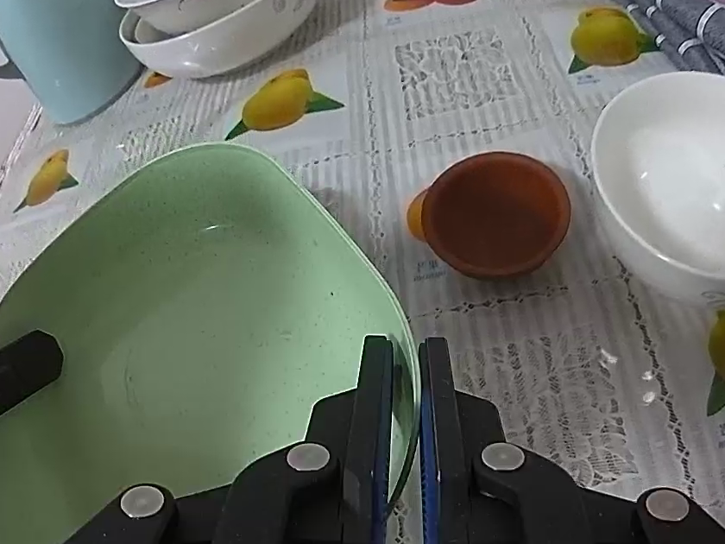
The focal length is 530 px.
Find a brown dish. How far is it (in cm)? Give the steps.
Pixel: (496, 211)
Opposite edges: (422, 215), (570, 215)
Size in the image = 570 - 422 = 148 px
True size ≈ 7.1 cm
Depth = focal length * true size / size in the image = 530 * 7.1 / 148 = 25.4 cm
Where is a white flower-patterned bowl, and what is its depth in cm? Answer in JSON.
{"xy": [242, 35], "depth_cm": 37.7}
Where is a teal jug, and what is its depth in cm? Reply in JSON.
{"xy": [50, 12], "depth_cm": 38.1}
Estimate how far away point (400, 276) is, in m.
0.276
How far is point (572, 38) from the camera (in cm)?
35.9
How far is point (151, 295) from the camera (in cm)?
17.1
